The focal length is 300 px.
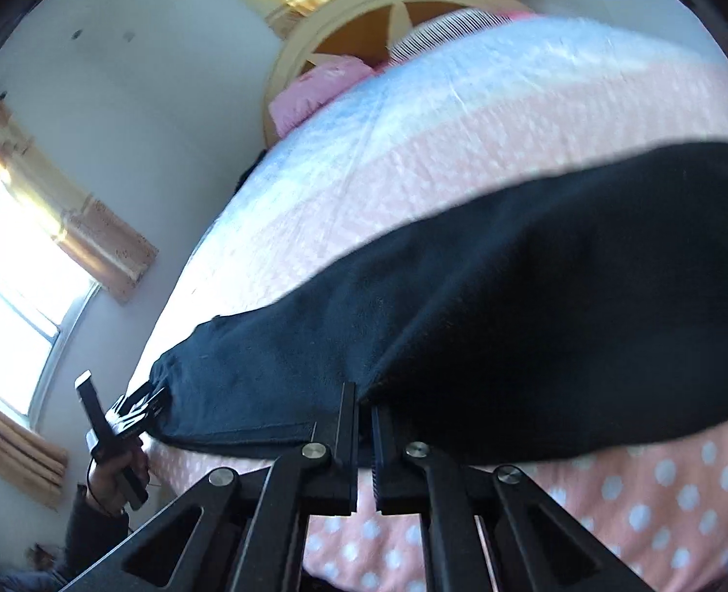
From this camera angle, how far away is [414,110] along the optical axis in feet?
1.359

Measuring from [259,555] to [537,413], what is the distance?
0.109 meters

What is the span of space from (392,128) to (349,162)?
89mm

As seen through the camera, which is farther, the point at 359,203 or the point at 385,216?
the point at 359,203

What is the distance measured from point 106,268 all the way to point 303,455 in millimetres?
1663

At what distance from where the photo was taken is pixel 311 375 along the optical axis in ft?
0.589

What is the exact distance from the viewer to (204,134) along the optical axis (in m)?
1.767

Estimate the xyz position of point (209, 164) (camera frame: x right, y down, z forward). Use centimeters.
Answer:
(-116.5, -101.9, 192.7)

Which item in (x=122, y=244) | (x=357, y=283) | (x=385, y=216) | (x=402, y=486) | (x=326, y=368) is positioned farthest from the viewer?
(x=122, y=244)

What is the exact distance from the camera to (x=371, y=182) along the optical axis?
1.049 ft

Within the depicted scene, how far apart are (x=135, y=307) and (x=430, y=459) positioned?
172.7 centimetres

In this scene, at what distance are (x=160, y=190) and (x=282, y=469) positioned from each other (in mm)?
2086

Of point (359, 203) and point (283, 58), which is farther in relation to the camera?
point (283, 58)

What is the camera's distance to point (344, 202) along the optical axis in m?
0.331

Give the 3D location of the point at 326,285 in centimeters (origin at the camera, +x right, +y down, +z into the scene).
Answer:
(-2.6, -0.8, 21.1)

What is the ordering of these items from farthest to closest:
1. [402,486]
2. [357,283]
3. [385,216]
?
1. [385,216]
2. [357,283]
3. [402,486]

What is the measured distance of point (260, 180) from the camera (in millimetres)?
877

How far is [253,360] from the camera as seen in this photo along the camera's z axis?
0.231 meters

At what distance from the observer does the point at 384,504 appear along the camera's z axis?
2.39 inches

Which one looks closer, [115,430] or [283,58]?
[115,430]

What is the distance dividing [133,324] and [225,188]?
1.253 metres

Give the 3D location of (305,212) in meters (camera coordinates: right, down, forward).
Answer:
(-0.079, -0.114, 0.394)

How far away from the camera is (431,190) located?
233mm
